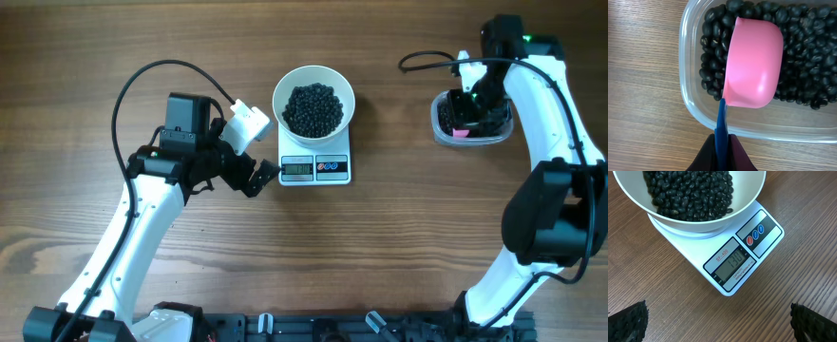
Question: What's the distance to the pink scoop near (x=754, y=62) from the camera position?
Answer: 4.3in

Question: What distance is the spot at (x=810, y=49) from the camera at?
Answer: 5.3in

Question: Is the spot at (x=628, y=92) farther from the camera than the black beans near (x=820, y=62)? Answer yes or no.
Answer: Yes

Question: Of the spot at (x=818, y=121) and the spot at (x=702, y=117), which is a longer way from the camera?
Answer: The spot at (x=818, y=121)

